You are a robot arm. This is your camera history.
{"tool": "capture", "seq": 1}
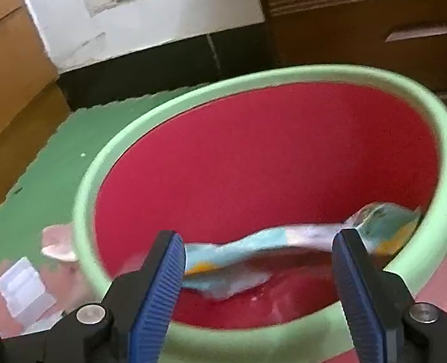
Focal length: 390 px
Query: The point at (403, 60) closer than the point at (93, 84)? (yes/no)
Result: yes
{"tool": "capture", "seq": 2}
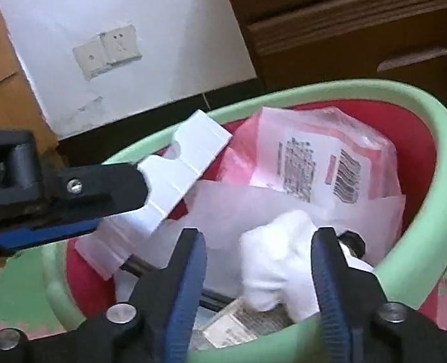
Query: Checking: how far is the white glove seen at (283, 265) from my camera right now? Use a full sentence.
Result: Seen from the camera, the white glove seen at (283, 265) lies at a depth of 174 mm.
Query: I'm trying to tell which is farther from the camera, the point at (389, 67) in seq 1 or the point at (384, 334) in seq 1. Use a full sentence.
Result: Of the point at (389, 67) in seq 1 and the point at (384, 334) in seq 1, the one with the larger depth is the point at (389, 67) in seq 1.
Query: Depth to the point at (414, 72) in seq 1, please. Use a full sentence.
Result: The point at (414, 72) in seq 1 has a depth from the camera of 465 mm.
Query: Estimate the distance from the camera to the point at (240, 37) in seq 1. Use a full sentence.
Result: In camera coordinates, the point at (240, 37) in seq 1 has a depth of 857 mm.
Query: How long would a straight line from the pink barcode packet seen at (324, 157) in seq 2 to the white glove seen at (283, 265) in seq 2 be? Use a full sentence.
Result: The distance separating the pink barcode packet seen at (324, 157) in seq 2 and the white glove seen at (283, 265) in seq 2 is roughly 104 mm.
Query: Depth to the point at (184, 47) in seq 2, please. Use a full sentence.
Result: Looking through the camera, the point at (184, 47) in seq 2 is about 852 mm away.
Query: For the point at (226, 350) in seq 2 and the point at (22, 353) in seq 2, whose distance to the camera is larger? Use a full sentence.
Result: Of the point at (226, 350) in seq 2 and the point at (22, 353) in seq 2, the camera is farther from the point at (226, 350) in seq 2.
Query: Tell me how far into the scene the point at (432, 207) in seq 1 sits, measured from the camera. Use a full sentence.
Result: The point at (432, 207) in seq 1 lies at roughly 164 mm from the camera.
